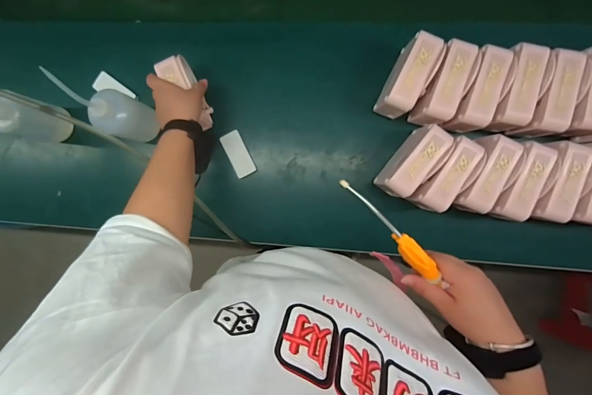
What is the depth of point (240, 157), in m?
0.649
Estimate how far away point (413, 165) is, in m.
0.551
